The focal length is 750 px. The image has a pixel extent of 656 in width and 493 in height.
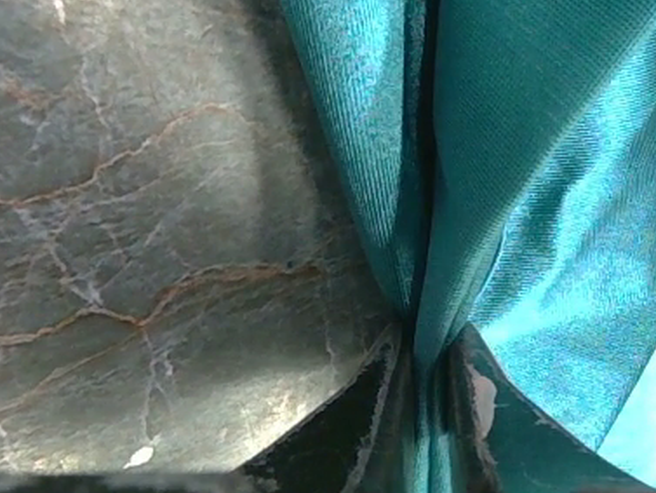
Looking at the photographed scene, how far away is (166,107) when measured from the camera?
103 millimetres

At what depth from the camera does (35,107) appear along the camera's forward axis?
95 millimetres

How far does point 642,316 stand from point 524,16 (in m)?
0.09

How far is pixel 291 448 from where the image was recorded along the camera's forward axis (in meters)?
0.09

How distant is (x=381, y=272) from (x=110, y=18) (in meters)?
0.06

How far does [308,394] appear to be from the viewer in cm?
14.3

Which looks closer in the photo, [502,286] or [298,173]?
[298,173]

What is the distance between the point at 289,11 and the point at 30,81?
33mm

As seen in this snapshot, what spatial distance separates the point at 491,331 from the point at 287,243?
0.164ft

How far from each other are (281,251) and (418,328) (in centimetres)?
2.9

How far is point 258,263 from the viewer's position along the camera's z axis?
0.12 metres

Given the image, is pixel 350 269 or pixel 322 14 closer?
pixel 322 14

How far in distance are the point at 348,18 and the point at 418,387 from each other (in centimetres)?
6.5

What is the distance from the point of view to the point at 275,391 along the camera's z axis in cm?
13.8

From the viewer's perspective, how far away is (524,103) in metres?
0.11

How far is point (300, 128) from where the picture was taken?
0.12 m

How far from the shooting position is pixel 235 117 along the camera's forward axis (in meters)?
0.11

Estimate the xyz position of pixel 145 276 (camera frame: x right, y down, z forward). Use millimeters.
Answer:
(-26, 4, 113)

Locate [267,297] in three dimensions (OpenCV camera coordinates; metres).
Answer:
(-0.010, 0.008, 0.127)

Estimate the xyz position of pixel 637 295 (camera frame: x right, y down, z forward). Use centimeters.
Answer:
(7.0, 1.1, 16.3)

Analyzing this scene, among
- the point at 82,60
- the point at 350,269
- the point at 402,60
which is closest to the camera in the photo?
the point at 82,60

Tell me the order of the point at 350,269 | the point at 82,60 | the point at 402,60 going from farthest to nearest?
the point at 350,269
the point at 402,60
the point at 82,60

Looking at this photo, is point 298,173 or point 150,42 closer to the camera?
point 150,42
